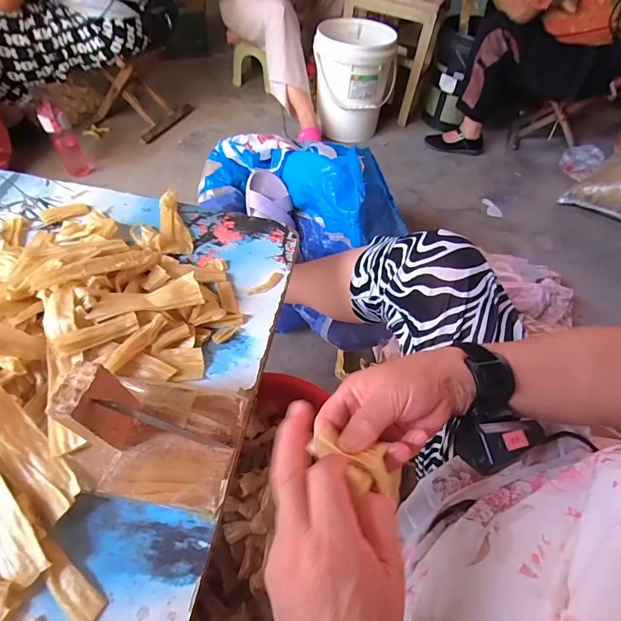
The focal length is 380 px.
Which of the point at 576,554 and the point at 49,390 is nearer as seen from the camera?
the point at 576,554

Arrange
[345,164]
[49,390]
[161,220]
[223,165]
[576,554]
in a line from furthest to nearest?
1. [223,165]
2. [345,164]
3. [161,220]
4. [49,390]
5. [576,554]

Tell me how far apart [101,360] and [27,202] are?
0.286 m

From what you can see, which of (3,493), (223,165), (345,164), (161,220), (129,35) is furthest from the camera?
(129,35)

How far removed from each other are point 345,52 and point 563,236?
902mm

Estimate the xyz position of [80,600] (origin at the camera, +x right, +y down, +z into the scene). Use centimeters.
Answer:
(-14.6, 18.4, 25.0)

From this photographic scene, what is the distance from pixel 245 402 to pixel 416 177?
1.224 m

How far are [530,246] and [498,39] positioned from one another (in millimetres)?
635

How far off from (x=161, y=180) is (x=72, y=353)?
105.4cm

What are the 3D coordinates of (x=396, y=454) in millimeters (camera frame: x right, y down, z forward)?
(61, 100, 266)

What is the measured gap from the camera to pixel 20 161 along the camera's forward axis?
128.7cm

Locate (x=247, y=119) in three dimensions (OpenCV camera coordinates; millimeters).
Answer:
(-245, -750, 1459)

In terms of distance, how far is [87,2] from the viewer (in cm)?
99.0

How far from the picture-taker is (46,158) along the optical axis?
1.260 metres

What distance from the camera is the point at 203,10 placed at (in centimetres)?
151.2

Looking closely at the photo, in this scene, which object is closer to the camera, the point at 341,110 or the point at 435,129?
the point at 341,110

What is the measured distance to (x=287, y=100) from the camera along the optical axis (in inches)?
50.90

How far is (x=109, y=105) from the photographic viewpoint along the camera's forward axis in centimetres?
129.1

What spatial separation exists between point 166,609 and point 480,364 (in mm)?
281

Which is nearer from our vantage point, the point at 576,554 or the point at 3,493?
the point at 576,554

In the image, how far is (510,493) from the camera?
317mm

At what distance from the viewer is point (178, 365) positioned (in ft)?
1.149

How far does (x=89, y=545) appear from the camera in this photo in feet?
0.887
